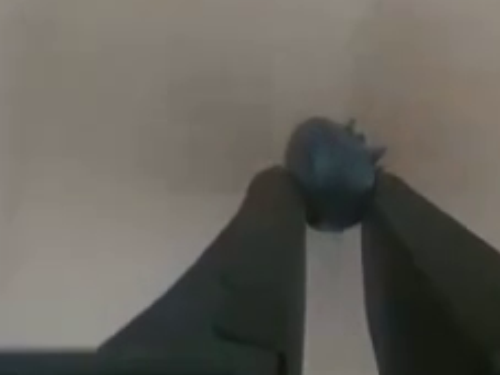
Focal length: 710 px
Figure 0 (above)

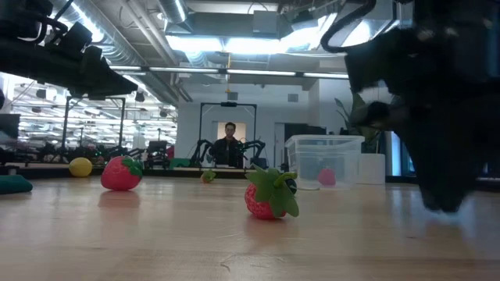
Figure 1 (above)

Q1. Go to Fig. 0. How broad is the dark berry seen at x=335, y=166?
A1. Approx. 1.4 centimeters.

